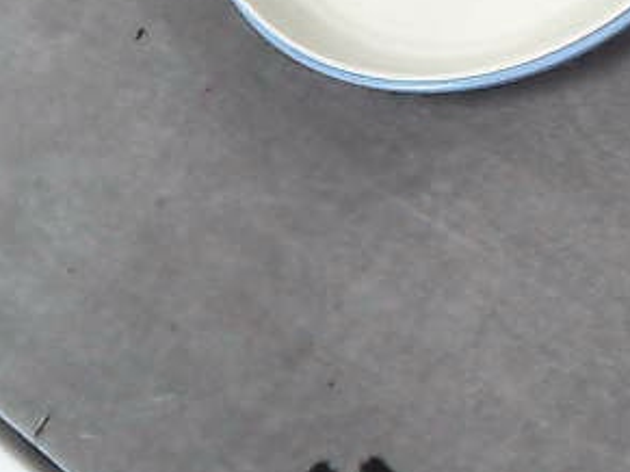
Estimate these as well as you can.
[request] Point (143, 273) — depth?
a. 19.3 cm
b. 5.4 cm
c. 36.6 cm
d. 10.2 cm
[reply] c
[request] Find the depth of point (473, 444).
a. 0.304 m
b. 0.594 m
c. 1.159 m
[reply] a
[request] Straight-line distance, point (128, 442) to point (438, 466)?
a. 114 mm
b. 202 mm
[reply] a
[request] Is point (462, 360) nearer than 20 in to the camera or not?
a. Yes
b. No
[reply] a
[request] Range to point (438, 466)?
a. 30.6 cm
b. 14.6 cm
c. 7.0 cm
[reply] a
